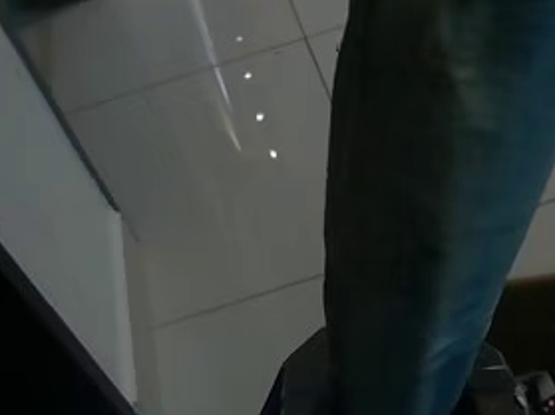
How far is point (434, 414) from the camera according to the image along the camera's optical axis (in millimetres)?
69

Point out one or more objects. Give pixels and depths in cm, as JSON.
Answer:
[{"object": "broom handle", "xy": [448, 96], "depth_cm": 5.6}]

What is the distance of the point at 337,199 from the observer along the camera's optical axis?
6.3cm

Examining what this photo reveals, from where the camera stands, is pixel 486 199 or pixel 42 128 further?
pixel 42 128

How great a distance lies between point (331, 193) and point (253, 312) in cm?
96.9

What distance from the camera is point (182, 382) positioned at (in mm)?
984

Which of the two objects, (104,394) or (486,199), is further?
(104,394)

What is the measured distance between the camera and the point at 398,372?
0.066 meters

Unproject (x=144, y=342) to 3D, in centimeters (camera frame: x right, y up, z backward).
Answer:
(-16.6, -16.9, -100.6)

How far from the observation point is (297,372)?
0.272 feet

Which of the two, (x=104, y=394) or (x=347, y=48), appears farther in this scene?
(x=104, y=394)

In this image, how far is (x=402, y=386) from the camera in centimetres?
6.7

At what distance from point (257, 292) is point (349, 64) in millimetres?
987

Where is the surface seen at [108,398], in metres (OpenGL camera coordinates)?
(-0.178, -0.202, -0.849)

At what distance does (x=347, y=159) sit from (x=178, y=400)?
947 millimetres

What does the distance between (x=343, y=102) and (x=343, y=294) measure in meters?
0.015

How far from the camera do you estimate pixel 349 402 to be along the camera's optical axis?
7.1 cm

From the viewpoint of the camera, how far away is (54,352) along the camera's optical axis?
798 mm
